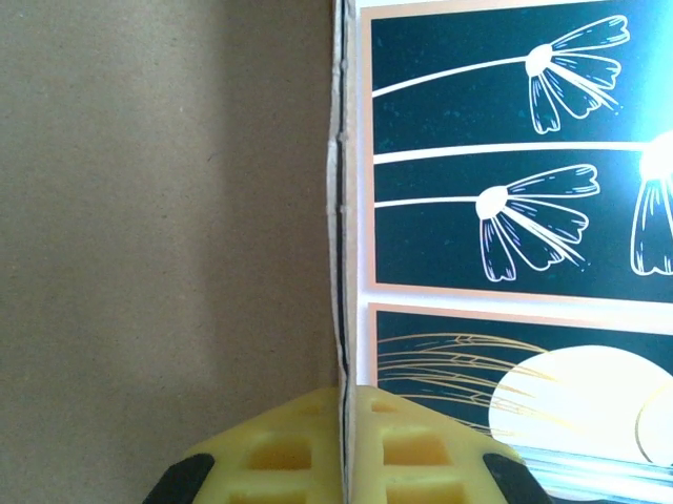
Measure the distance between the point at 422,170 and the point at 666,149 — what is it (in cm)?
23.9

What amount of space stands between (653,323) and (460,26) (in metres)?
0.405

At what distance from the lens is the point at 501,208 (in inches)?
18.58

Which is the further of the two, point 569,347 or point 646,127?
point 569,347

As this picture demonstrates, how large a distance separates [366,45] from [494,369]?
0.439m

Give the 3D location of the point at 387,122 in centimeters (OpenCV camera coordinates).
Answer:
(5.7, -14.9, 46.1)

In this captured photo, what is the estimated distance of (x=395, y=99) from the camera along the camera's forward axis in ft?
1.472

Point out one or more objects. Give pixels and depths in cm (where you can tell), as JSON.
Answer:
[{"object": "dark flowered wall panel", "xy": [505, 209], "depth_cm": 47.2}, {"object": "paper box", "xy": [157, 209]}]

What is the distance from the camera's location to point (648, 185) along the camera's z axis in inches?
16.74

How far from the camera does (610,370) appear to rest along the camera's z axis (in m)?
0.525

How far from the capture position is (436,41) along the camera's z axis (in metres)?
0.416

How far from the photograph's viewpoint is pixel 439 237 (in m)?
0.504

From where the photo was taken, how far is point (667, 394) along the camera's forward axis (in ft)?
1.703

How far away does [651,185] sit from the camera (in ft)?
1.393

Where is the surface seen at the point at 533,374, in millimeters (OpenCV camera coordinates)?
(266, 159, 555)

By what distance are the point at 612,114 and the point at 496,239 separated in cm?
16.8

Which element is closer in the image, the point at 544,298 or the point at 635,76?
the point at 635,76
